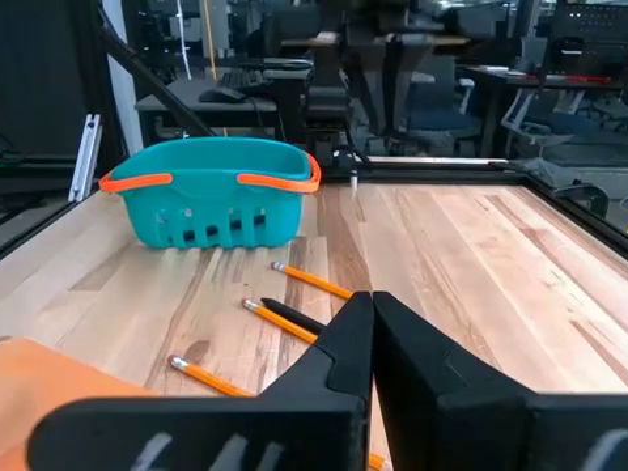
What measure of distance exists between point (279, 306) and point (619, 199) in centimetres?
364.6

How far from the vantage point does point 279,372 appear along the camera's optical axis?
1.070 ft

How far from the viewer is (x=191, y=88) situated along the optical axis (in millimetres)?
1276

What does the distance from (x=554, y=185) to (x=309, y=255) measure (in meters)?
0.465

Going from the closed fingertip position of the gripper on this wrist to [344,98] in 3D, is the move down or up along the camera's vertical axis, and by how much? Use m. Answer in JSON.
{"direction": "up", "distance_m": 0.238}

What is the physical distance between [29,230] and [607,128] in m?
4.319

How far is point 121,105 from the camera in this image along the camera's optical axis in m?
0.719

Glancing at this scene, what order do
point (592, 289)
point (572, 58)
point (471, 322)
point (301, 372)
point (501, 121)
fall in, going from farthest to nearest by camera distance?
point (501, 121) > point (572, 58) > point (592, 289) > point (471, 322) > point (301, 372)

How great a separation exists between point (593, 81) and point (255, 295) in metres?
2.371

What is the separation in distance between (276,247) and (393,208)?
212 mm

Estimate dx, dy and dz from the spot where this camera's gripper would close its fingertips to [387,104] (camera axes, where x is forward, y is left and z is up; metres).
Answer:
(0.270, -0.051, 0.137)

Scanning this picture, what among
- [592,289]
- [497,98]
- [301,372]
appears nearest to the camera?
[301,372]

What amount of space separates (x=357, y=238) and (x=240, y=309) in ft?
0.655

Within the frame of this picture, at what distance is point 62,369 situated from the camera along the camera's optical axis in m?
0.250

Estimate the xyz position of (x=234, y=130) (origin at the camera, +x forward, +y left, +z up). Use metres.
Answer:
(1.116, 0.205, 0.275)

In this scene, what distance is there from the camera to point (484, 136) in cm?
300.8

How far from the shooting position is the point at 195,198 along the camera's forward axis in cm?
45.7

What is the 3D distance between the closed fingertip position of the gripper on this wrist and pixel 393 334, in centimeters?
2.9

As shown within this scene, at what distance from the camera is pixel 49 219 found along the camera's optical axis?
57.6cm

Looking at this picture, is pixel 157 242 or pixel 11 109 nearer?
pixel 157 242

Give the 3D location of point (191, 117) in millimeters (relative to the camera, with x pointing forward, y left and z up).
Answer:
(711, 202, 196)

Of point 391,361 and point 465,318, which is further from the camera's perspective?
point 465,318

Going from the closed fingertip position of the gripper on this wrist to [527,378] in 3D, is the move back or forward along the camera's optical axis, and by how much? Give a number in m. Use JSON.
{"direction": "forward", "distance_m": 0.211}

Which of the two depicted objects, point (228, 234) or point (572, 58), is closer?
point (228, 234)

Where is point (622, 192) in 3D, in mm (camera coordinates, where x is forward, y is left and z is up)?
(3188, -2417, 334)

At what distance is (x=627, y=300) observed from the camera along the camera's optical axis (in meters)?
0.419

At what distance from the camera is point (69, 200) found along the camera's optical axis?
62.9 centimetres
